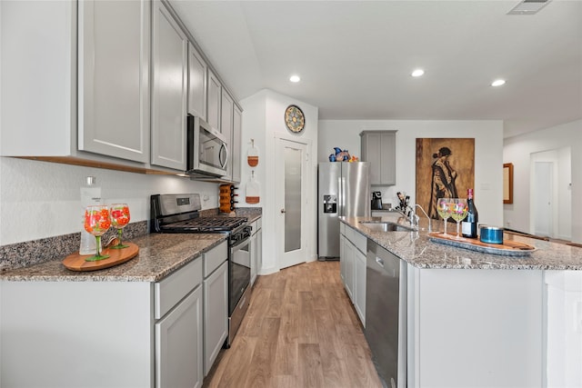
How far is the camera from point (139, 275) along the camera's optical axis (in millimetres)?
878

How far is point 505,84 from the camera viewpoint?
348 centimetres

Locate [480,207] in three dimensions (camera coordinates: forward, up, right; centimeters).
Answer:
(518, -29, 397)

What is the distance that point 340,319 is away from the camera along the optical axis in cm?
225

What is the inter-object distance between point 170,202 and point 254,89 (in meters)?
2.16

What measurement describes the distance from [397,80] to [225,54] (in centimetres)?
231

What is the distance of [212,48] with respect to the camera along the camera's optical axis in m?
2.23

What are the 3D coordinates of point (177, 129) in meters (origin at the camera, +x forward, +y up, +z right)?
(1.68, 0.44, -0.77)

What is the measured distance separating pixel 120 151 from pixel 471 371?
1836 millimetres

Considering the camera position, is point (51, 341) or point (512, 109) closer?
point (51, 341)

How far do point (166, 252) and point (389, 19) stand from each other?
8.20 feet

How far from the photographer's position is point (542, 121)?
17.4 ft

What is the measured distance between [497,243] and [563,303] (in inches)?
12.6

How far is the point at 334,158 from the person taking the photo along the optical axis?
14.8 feet

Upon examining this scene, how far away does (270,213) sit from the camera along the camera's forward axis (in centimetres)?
358

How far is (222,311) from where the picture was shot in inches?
65.2

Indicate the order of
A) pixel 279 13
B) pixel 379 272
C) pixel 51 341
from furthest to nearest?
pixel 279 13 → pixel 379 272 → pixel 51 341

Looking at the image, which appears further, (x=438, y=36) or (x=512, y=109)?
(x=512, y=109)

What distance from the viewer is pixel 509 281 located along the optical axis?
107 cm

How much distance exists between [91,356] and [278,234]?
2822mm

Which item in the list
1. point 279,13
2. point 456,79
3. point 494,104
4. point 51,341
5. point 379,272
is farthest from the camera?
point 494,104

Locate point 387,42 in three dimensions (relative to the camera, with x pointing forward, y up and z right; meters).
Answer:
(2.48, 1.53, 0.97)

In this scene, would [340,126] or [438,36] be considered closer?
[438,36]
